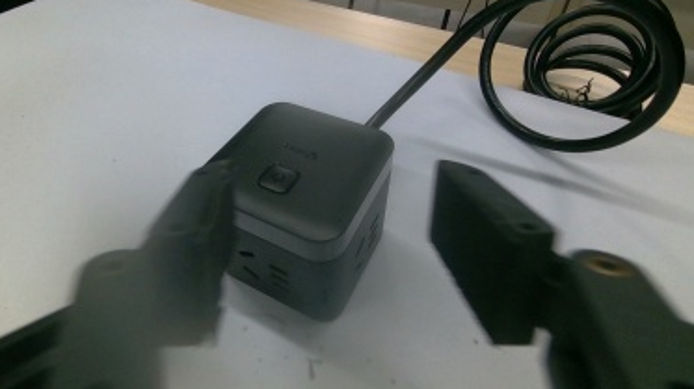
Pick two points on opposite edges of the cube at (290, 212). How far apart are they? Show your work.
Physical size ≈ 7.7 cm
Edges: (268, 293), (319, 112)
Apparent size = √((319 - 268)² + (293 - 112)²) = 188 px
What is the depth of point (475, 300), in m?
0.09
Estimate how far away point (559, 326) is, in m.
0.07
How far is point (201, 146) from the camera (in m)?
0.25
